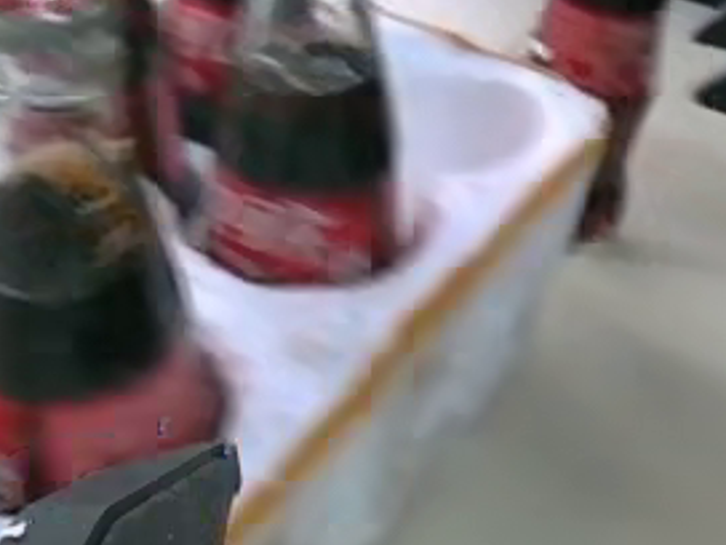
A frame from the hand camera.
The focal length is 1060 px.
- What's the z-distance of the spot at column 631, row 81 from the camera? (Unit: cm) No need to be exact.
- Approx. 41cm
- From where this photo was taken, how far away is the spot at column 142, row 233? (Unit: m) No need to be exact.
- Approx. 0.20m
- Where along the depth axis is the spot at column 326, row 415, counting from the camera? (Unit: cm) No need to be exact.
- Approx. 24cm
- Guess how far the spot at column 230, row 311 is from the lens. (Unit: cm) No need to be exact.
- Approx. 27cm
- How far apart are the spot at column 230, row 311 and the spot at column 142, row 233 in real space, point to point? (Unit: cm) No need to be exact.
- Approx. 7cm
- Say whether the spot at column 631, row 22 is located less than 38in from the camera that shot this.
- Yep
